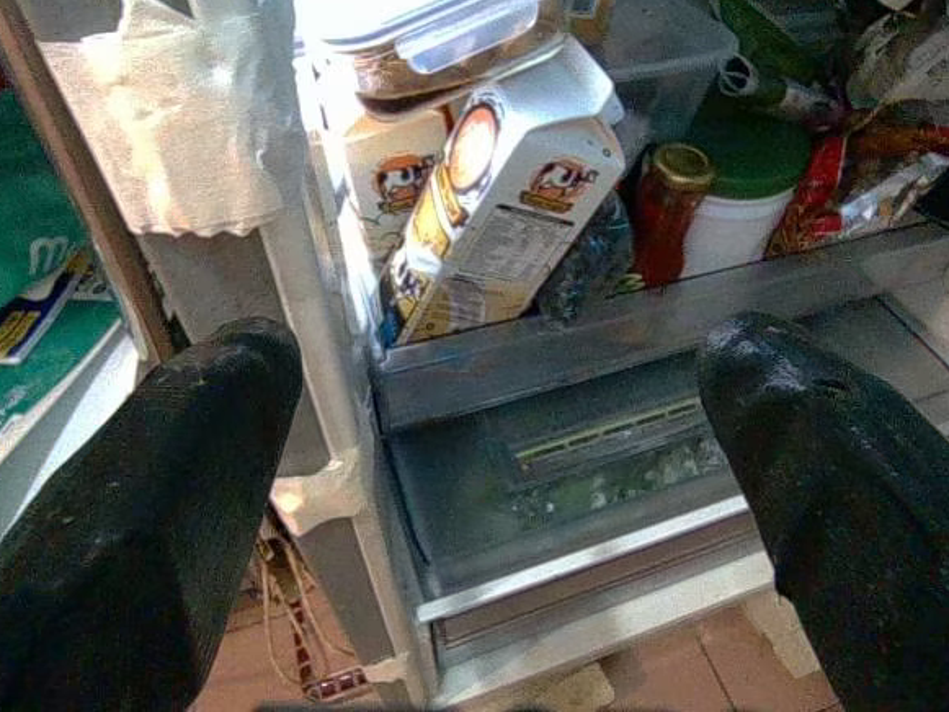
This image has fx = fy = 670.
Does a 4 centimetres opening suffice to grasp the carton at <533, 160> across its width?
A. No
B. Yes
A
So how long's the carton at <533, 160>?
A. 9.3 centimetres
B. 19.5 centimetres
B
